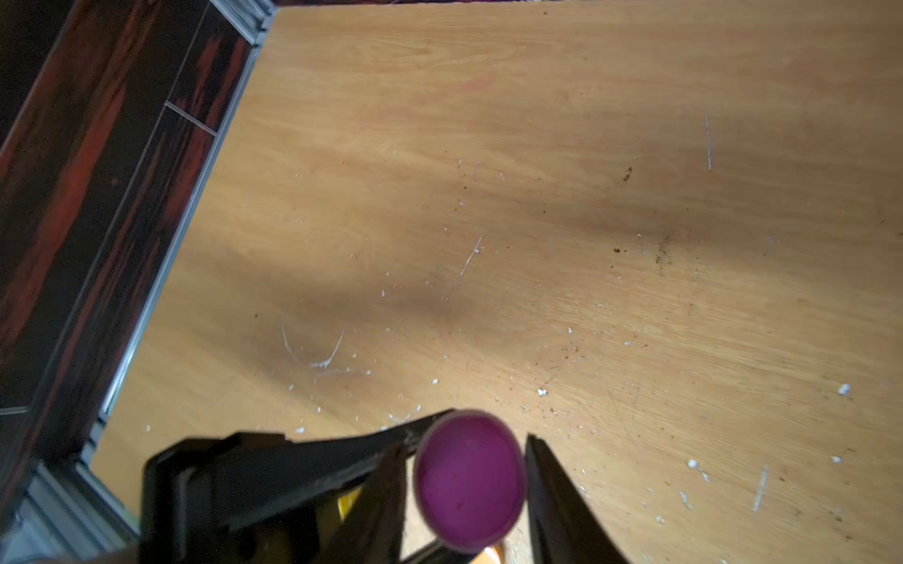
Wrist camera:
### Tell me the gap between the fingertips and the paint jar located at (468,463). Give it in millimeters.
4 millimeters

